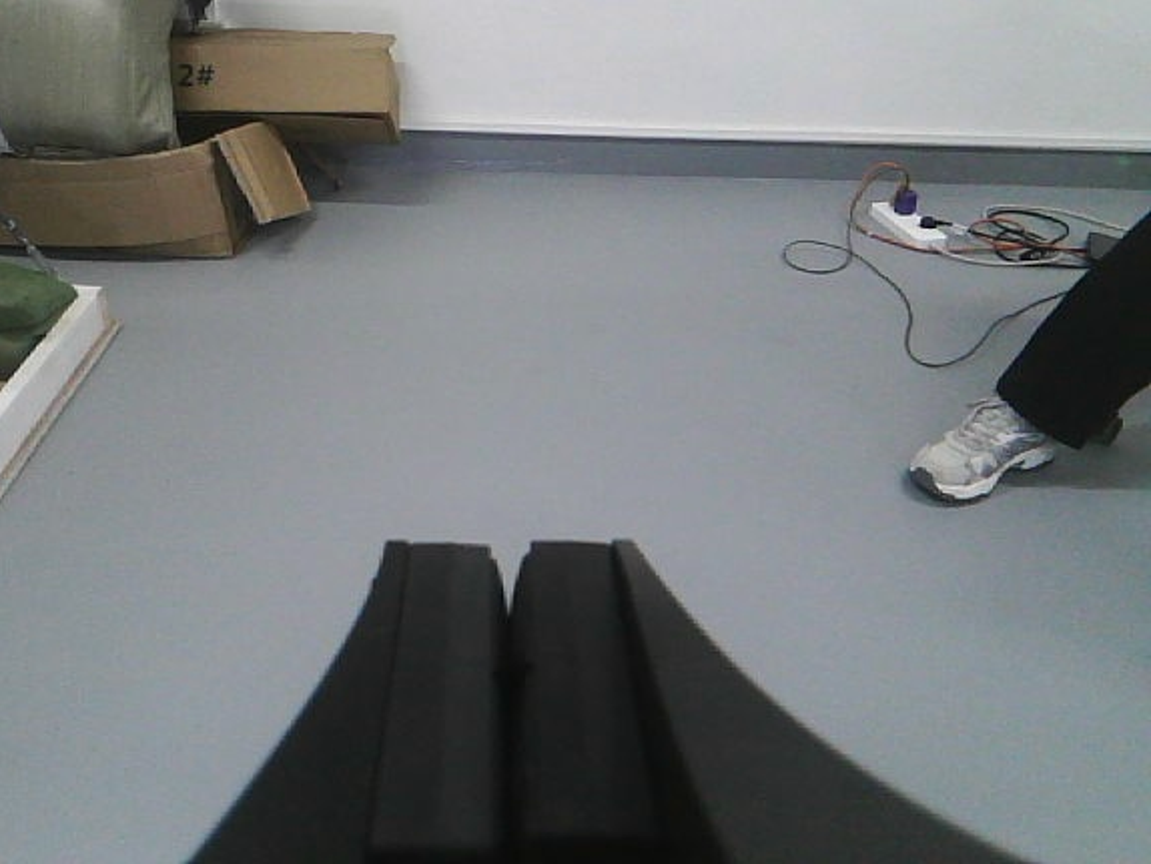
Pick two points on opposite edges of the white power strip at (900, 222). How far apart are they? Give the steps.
Real span ≈ 19.7 cm
Edge pixels: (871, 208), (943, 244)
Span in pixels = √((943 - 871)² + (244 - 208)²) = 80 px
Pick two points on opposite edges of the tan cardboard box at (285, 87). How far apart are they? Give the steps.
Real span ≈ 25.5 cm
Edge pixels: (285, 31), (285, 137)
Span in pixels = 137 - 31 = 106 px
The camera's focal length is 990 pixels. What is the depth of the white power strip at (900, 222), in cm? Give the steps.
Distance = focal length · real span / span in pixels = 990 · 19.7 / 80 = 243.8 cm
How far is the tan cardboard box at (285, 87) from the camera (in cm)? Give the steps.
Distance = focal length · real span / span in pixels = 990 · 25.5 / 106 = 238.2 cm
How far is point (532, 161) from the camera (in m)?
2.642
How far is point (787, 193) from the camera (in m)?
2.565
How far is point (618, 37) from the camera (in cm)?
246.3
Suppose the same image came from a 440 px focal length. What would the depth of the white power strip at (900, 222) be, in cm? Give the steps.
Distance = focal length · real span / span in pixels = 440 · 19.7 / 80 = 108.3 cm
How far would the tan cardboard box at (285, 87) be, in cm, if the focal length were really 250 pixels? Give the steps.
Distance = focal length · real span / span in pixels = 250 · 25.5 / 106 = 60.1 cm
